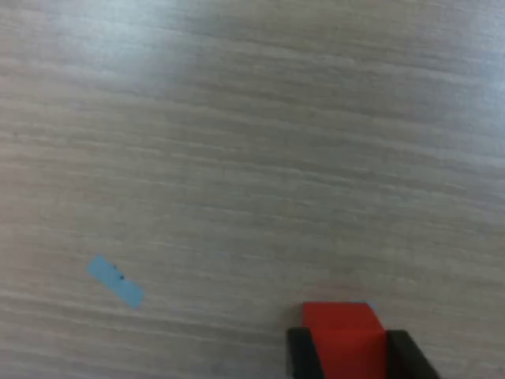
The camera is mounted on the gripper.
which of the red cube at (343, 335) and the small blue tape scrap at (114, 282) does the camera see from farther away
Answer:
small blue tape scrap
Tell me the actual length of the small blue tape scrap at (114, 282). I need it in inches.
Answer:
0.9
